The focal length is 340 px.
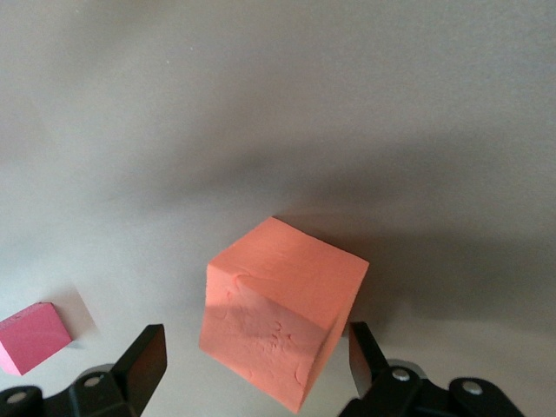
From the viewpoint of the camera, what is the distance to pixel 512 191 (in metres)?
0.126

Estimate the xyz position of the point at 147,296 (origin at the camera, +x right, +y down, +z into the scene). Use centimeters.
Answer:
(-10.4, 6.8, 26.2)

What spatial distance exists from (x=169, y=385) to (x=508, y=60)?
1.013 feet

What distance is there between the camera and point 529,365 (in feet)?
0.472

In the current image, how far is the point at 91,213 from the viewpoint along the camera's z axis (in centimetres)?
26.5

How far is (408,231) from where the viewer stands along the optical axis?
0.492 ft

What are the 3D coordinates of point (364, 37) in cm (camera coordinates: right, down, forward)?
(3.3, -6.8, 13.2)

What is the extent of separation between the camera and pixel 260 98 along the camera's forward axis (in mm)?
162

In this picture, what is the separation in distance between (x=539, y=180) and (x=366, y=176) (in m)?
0.063

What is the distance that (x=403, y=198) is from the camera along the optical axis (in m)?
0.146

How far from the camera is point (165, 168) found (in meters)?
0.207

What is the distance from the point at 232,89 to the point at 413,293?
0.132 m

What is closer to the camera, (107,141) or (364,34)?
(364,34)

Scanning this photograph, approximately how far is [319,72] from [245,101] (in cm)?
4.1

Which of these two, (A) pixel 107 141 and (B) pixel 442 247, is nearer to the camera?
(B) pixel 442 247

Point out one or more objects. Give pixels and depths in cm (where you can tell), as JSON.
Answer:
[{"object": "orange block", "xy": [278, 322], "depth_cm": 12.4}, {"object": "pinkish-red cube", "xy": [33, 336]}]

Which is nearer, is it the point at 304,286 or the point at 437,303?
the point at 304,286

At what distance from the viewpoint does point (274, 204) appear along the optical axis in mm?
178
